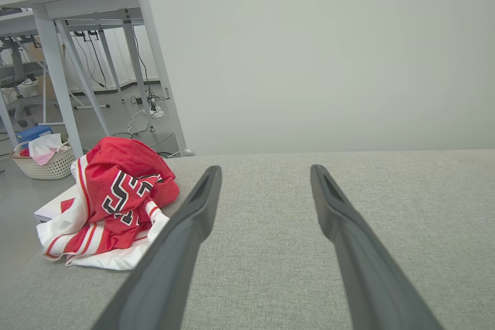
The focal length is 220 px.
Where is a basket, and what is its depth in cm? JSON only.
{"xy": [52, 171], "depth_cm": 109.8}
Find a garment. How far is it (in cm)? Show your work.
Position in the image: (109, 201)
Edge pixels: (79, 264), (146, 146)
Span in the image = sqrt((146 - 79)^2 + (264 - 146)^2) = 136 px
Real span ≈ 16.8 cm
Distance from the camera = focal length * real span / span in the image = 220 * 16.8 / 136 = 27.2 cm
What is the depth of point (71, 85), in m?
2.457
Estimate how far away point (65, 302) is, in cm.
23.3
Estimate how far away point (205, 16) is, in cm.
55.4
